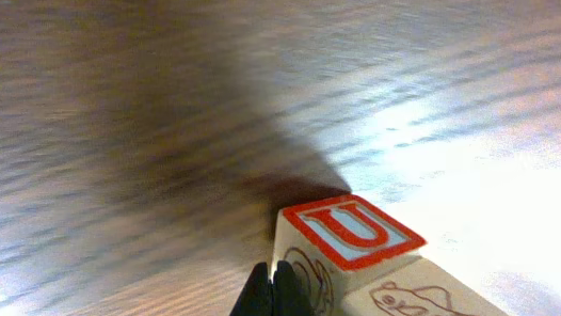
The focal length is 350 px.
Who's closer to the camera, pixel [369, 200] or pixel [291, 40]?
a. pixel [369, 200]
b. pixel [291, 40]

b. pixel [291, 40]

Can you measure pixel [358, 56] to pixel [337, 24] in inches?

0.4 in.

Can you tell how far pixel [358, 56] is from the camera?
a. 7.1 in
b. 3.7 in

b. 3.7 in

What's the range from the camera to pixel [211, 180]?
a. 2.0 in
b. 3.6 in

b. 3.6 in

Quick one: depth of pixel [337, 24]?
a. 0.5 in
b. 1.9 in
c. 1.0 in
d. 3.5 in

d. 3.5 in

